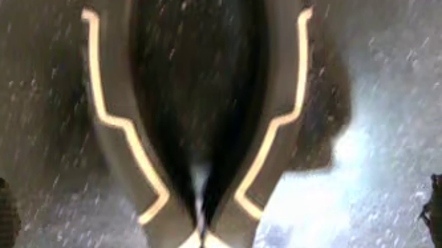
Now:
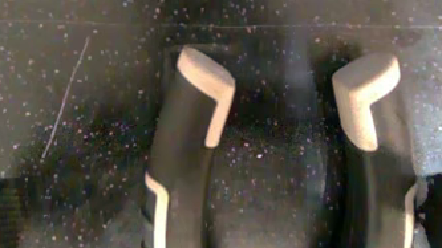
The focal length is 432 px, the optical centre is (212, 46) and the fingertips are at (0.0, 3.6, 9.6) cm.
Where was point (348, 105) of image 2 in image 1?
out of view
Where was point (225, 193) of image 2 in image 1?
[156, 40]
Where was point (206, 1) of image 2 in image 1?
out of view
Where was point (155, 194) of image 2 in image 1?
[88, 20]
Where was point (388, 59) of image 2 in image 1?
out of view
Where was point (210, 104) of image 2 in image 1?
out of view
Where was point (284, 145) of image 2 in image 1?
out of view
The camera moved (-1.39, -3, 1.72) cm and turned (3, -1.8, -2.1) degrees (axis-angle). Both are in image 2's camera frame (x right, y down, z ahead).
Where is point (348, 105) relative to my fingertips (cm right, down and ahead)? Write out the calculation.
Match in image 1: out of view, so can't triangulate
Depth by eye ≈ 8.3 cm
Right of the camera = (x - centre x) · depth / focal length = (348 - 212) · 8.3 / 432 = 2.6 cm
Down from the camera = (y - centre y) · depth / focal length = (105 - 46) · 8.3 / 432 = 1.1 cm
From the fingertips = (right, down, depth) - fingertips = (2.6, 1.1, 8.3) - (0.0, 3.6, 9.6) = (2.6, -2.5, -1.3) cm
Would the fingertips close on that exact spot? no
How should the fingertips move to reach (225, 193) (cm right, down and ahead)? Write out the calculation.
Match in image 1: (156, 40)
Lens distortion: small
With the camera's turn undone = (156, 40) rotated by (-3, 1.8, 2.1) degrees = (170, 61)
Shift in y = 61 - 193 = -132 px
Pixels from centre = 61 - 46 = 15 px
Depth = (focal length · move down - pixels from centre · move ahead) / shift = (432 · (-3) - 15 · 1.72) / (-132) = (-1296 - 25.8) / (-132) = -1321.8 / (-132) = 10.0 cm
Right of the camera = (x - centre x) · depth / focal length = (225 - 212) · 10.0 / 432 = 0.3 cm
Down from the camera = (y - centre y) · depth / focal length = (193 - 46) · 10.0 / 432 = 3.4 cm
From the fingertips = (right, down, depth) - fingertips = (0.3, 3.4, 10.0) - (0.0, 3.6, 9.6) = (0.3, -0.2, 0.4) cm
Would the fingertips close on that exact spot? yes
